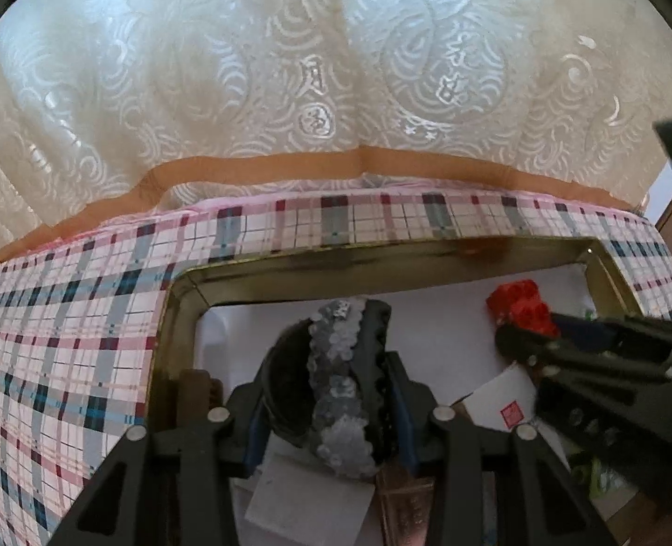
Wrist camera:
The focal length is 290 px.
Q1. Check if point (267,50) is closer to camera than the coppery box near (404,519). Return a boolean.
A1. False

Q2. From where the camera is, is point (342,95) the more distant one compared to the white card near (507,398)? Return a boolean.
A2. True

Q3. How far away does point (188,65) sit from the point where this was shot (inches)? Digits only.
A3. 5.6

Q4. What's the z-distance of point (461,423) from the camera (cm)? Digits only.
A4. 6.9

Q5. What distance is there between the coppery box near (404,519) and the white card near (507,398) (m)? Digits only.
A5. 0.073

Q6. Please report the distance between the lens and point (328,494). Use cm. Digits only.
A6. 9.0

